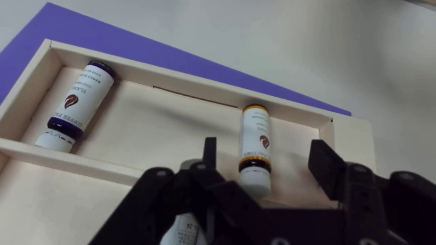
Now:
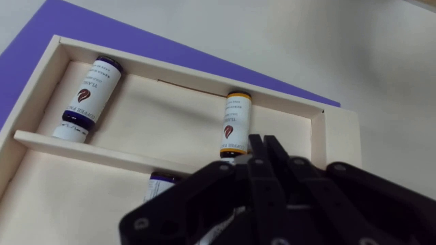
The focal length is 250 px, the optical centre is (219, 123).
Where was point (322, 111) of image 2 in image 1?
[330, 120]
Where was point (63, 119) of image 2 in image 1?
[48, 126]
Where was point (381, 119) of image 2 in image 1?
[397, 130]
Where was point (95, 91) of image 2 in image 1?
[84, 97]
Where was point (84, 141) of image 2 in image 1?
[70, 150]
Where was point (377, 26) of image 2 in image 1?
[390, 32]
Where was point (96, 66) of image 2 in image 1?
[86, 71]
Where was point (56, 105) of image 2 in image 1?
[43, 113]
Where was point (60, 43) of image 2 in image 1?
[50, 47]
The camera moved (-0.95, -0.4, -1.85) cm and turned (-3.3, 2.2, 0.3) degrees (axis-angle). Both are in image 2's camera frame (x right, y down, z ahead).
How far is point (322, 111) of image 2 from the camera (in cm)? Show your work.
Match in image 1: (330, 120)
Lens distortion: small
Corrected for the turn = (330, 120) rotated by (3.3, -2.2, -0.3) degrees = (319, 105)
Parallax in y = 105 - 111 = -6 px, too small to triangulate
Depth ≈ 24.3 cm
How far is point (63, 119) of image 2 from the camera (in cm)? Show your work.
Match in image 1: (48, 126)
Lens distortion: small
Corrected for the turn = (48, 126) rotated by (3.3, -2.2, -0.3) degrees = (33, 112)
Parallax in x = 33 - 63 = -30 px
Pixels from centre = 33 - 219 = -186 px
Depth = (focal length * move right - pixels from centre * move ahead) / parallax = (250 * (-0.95) - (-186) * (-1.85)) / (-30) = (-237.5 - 344.1) / (-30) = -581.6 / (-30) = 19.4 cm
